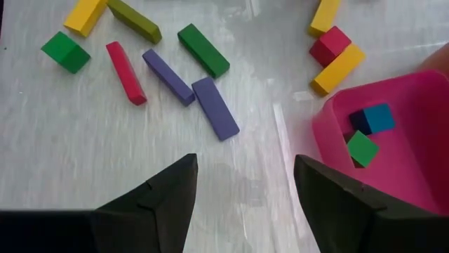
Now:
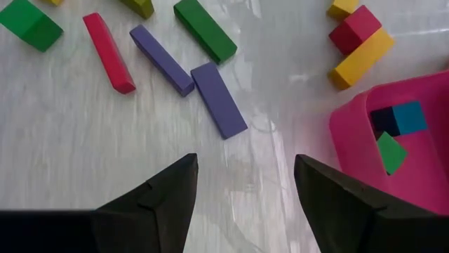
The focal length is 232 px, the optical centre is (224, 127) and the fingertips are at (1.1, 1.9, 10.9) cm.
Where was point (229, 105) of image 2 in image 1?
[224, 112]
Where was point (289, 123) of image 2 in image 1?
[276, 125]
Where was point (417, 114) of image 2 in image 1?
[386, 114]
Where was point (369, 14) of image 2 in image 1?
[340, 33]
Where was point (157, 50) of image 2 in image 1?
[164, 69]
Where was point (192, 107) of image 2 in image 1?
[193, 114]
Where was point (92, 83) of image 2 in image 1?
[112, 97]
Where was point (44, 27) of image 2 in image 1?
[76, 55]
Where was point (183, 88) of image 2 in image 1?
[185, 98]
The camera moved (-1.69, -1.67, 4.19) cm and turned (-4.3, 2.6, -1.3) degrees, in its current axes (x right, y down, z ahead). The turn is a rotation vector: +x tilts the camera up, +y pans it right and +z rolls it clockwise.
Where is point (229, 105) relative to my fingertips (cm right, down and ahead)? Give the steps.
Same point in image 1: (224, 112)
Lens distortion: small
Without the rotation = (224, 112) rotated by (4.3, -2.6, 1.3) degrees = (214, 94)
Shift in x = 214 - 229 = -15 px
Pixels from centre = 214 - 224 = -10 px
Depth = (focal length * move right - pixels from centre * move ahead) / shift = (232 * (-1.69) - (-10) * 4.19) / (-15) = (-392.08 - (-41.9)) / (-15) = -350.18 / (-15) = 23.3 cm
Right of the camera = (x - centre x) * depth / focal length = (229 - 224) * 23.3 / 232 = 0.5 cm
Down from the camera = (y - centre y) * depth / focal length = (105 - 127) * 23.3 / 232 = -2.2 cm
Offset = (right, down, depth) - fingertips = (0.5, -2.2, 23.3) - (1.1, 1.9, 10.9) = (-0.6, -4.1, 12.4) cm
Is that point where the fingertips would close? no
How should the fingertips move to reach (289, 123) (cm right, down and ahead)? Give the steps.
Same point in image 1: (276, 125)
Lens distortion: small
Without the rotation = (276, 125) rotated by (4.3, -2.6, 1.3) degrees = (265, 109)
Shift in x = 265 - 289 = -24 px
Pixels from centre = 265 - 224 = 41 px
Depth = (focal length * move right - pixels from centre * move ahead) / shift = (232 * (-1.69) - 41 * 4.19) / (-24) = (-392.08 - 171.79) / (-24) = -563.87 / (-24) = 23.5 cm
Right of the camera = (x - centre x) * depth / focal length = (289 - 224) * 23.5 / 232 = 6.6 cm
Down from the camera = (y - centre y) * depth / focal length = (123 - 127) * 23.5 / 232 = -0.4 cm
Offset = (right, down, depth) - fingertips = (6.6, -0.4, 23.5) - (1.1, 1.9, 10.9) = (5.5, -2.3, 12.6) cm
Is that point where the fingertips would close? no
